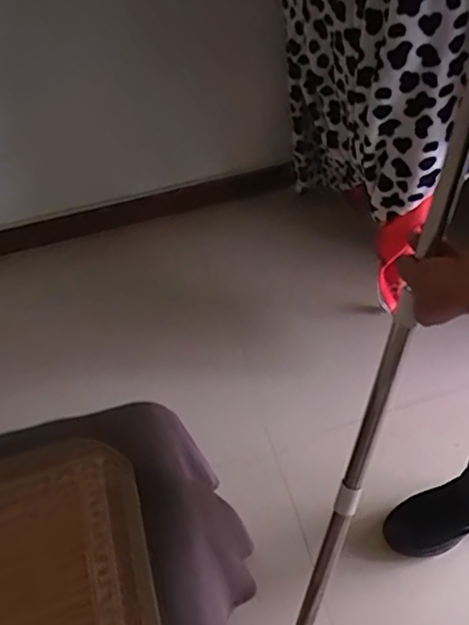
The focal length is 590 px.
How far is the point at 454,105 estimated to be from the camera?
0.82m

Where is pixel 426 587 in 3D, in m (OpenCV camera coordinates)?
(0.324, 0.458, 0.966)

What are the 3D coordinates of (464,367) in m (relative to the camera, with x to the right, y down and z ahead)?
(0.478, 0.111, 1.168)

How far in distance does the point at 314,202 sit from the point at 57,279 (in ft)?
2.50

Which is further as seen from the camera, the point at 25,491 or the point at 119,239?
the point at 119,239

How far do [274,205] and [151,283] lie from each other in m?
0.46

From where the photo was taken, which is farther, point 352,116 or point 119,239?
point 119,239

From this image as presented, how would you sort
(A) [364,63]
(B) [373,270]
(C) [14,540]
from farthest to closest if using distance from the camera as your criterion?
(B) [373,270] > (A) [364,63] > (C) [14,540]

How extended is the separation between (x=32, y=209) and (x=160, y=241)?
35.5 cm

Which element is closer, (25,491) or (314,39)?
(25,491)

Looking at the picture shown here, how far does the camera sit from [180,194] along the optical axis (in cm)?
160.9

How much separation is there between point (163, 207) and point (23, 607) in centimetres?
120.3

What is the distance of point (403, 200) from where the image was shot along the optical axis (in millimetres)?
949

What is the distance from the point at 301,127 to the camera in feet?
4.58

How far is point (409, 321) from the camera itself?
62.6cm

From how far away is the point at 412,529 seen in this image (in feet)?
3.21

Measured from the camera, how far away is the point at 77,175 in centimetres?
143.1

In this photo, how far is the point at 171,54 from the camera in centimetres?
109.7

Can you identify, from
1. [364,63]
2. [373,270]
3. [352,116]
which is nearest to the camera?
[364,63]

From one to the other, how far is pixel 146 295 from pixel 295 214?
54.2cm

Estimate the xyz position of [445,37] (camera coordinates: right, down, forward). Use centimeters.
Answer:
(28.7, -37.4, 75.9)

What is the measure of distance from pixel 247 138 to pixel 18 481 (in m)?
1.16

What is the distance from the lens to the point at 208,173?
1605mm
